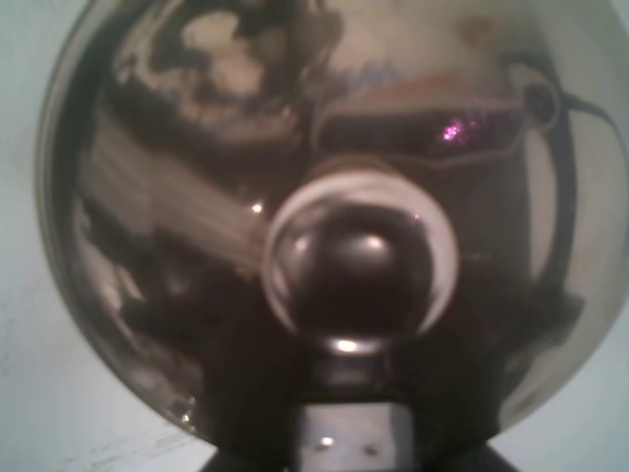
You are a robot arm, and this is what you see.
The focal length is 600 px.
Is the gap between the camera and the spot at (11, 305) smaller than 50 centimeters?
Yes.
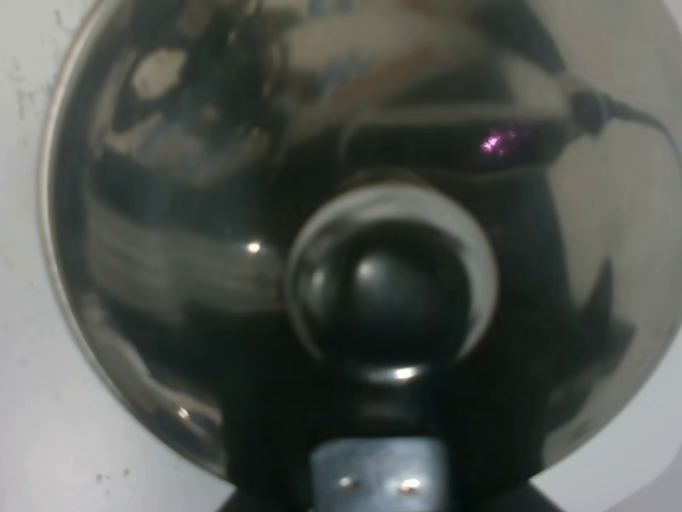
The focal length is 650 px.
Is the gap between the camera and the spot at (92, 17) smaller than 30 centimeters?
Yes.
